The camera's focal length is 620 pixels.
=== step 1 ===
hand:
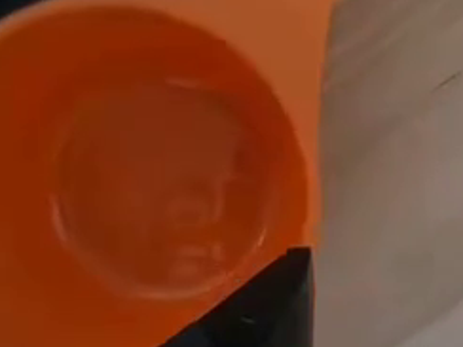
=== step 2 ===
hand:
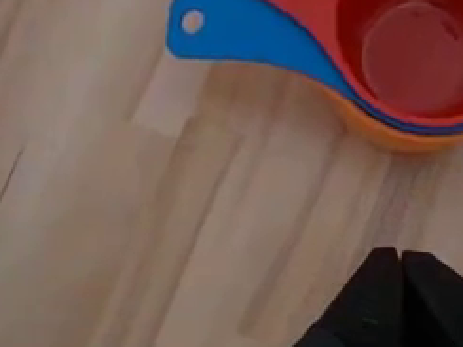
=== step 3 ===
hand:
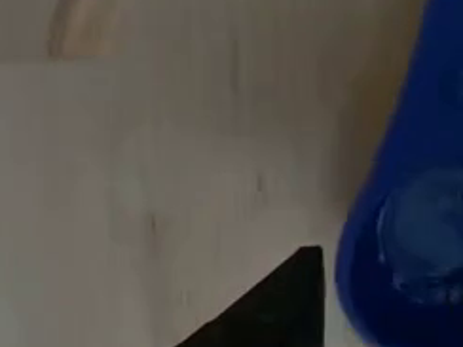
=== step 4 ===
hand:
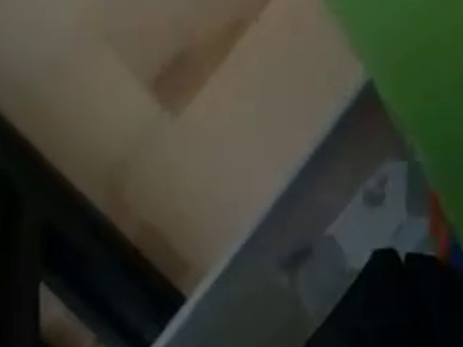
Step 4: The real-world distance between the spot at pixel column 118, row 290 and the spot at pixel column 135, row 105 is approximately 6.0 centimetres.
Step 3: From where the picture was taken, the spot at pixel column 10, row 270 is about 15.3 centimetres away.
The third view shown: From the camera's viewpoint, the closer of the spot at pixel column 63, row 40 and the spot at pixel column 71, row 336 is the spot at pixel column 63, row 40.
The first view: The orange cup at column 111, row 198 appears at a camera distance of 17.7 centimetres.
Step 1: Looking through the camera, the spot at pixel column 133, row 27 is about 14.1 centimetres away.
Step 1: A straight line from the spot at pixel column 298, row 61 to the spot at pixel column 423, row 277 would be 8.5 centimetres long.
